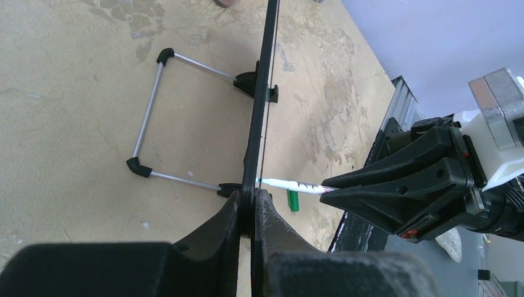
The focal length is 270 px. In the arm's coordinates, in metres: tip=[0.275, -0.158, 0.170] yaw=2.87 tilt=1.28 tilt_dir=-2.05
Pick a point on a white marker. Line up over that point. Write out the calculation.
White marker: at (293, 185)
Where the gripper would land: (164, 223)
Error right in the picture ≈ 0.101 m
Error up in the picture ≈ 0.039 m
Picture right, in the arm's axes = (cos(yaw), sin(yaw)) = (cos(2.87), sin(2.87)) = (-0.963, 0.268)
Picture up, in the arm's axes = (-sin(yaw), cos(yaw)) = (-0.268, -0.963)
Move = error right × picture right + error up × picture up = 0.101 × (-0.963, 0.268) + 0.039 × (-0.268, -0.963) = (-0.108, -0.010) m
Target = tip + move = (0.275, -0.158) + (-0.108, -0.010) = (0.167, -0.168) m
Length of the move = √((-0.108)² + (-0.010)²) = 0.108 m
Lined up before moving (within 0.02 m)? 0.108 ≥ 0.02, so no
